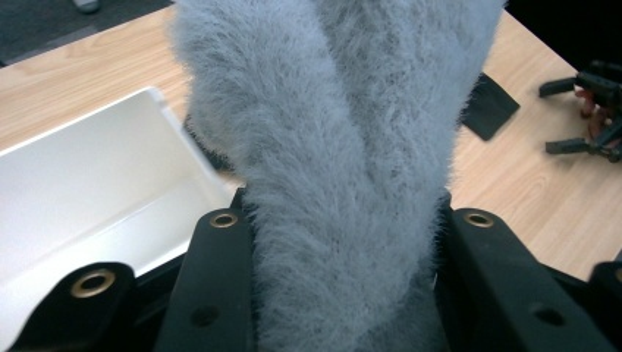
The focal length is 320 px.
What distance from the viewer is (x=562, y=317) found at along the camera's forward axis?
0.049 metres

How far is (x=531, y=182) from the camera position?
408mm

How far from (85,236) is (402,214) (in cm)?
31.5

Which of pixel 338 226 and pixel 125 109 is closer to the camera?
pixel 338 226

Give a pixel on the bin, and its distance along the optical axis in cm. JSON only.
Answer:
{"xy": [88, 198], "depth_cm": 25.3}

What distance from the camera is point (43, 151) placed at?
0.635ft

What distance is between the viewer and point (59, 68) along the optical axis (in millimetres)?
360

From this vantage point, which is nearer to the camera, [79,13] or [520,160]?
[520,160]

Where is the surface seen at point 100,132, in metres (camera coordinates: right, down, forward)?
(-0.138, -0.029, 0.207)

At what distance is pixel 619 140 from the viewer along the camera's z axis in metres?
0.389

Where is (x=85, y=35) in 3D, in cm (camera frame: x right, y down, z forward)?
(-79.6, -49.6, 111.4)

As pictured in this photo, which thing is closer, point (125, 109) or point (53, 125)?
point (125, 109)

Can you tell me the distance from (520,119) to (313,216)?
1.600 feet

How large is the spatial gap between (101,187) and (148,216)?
6.3 centimetres

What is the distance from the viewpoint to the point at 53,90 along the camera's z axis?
1.143 feet

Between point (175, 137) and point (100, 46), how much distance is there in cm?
24.2

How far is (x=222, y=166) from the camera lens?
343 millimetres

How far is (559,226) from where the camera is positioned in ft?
1.276
